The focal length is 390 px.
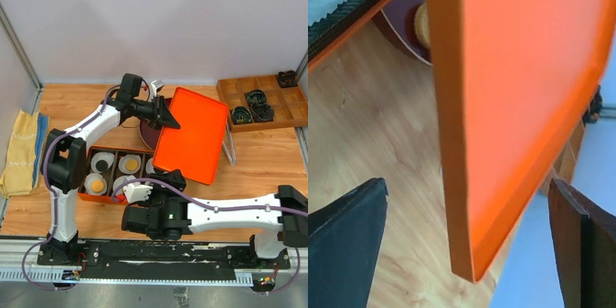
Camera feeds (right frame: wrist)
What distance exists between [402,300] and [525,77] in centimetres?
31.5

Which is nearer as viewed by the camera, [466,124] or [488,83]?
[466,124]

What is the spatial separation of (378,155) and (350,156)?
37mm

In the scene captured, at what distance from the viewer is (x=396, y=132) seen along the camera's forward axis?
0.414 metres

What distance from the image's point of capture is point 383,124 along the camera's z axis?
15.54 inches

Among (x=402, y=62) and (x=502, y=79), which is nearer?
(x=502, y=79)

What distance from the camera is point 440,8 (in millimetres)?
134

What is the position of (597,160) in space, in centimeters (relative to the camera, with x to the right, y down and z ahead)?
(29.5, 1.4, 84.2)

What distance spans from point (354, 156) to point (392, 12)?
0.474ft

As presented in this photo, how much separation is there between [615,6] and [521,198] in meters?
0.239

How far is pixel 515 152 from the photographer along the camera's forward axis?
27.5 cm

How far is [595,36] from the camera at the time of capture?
1.294ft

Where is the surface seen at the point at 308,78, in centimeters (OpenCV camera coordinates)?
(-12.2, -6.1, 31.6)

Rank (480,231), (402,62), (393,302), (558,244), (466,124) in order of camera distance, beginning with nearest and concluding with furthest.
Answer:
1. (558,244)
2. (466,124)
3. (480,231)
4. (402,62)
5. (393,302)

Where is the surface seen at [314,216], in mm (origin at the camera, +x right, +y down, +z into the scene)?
(-39, 17, 107)

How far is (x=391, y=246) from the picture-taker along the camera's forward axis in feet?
1.401

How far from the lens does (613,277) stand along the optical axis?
0.248 feet

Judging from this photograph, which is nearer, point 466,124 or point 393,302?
point 466,124

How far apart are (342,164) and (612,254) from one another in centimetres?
31.0

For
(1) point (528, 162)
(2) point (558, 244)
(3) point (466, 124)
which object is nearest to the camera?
(2) point (558, 244)

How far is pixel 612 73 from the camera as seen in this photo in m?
0.827

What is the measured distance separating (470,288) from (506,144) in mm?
396

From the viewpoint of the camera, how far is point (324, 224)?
9.9cm
